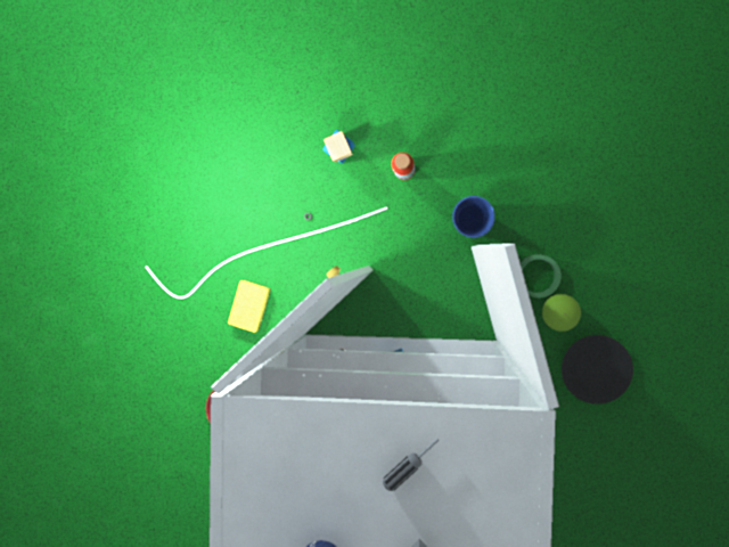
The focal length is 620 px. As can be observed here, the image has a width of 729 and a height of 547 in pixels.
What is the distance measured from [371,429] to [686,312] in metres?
0.890

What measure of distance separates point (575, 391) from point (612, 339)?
0.141 metres

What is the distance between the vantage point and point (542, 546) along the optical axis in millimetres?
818

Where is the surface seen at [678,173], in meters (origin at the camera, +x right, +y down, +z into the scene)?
(0.686, -0.218, 1.362)

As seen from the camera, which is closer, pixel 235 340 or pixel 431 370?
pixel 431 370

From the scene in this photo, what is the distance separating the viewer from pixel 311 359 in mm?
1243

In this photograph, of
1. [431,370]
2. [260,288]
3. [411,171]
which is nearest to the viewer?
[431,370]

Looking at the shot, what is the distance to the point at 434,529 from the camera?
2.730 feet

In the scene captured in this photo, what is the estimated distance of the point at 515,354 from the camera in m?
1.061

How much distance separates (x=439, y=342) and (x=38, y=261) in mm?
989

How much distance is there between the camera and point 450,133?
4.619 feet

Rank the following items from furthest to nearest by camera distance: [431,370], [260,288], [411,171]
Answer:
[260,288]
[411,171]
[431,370]

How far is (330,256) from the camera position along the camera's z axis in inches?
56.97

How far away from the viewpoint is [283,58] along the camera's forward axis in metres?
1.439

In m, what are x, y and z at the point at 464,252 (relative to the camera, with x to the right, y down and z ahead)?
(0.226, -0.048, 1.416)

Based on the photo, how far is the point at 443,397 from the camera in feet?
3.351

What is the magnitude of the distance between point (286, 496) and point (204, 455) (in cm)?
71.7

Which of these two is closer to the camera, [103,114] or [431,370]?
[431,370]

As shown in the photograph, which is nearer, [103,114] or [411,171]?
[411,171]

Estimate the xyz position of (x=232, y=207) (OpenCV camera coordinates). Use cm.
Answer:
(-31.0, -15.4, 146.6)

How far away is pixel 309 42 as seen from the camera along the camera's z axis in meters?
1.432

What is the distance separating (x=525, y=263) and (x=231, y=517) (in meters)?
0.831

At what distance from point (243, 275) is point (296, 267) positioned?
0.130 meters
